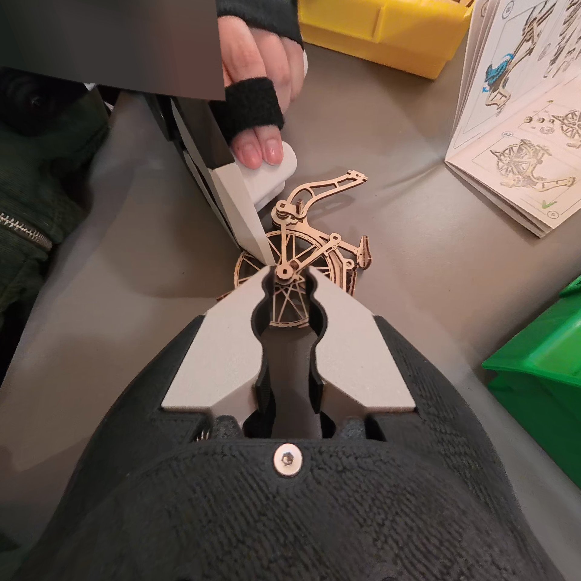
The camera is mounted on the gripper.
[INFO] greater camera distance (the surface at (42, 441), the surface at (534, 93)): The surface at (534, 93).
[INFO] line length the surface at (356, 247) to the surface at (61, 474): 0.227 meters.
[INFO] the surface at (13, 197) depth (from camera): 0.154 meters.
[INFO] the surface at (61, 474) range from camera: 0.145 meters.
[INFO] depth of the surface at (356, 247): 0.162 meters.
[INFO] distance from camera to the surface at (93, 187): 0.213 meters.
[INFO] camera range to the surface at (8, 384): 0.164 meters.
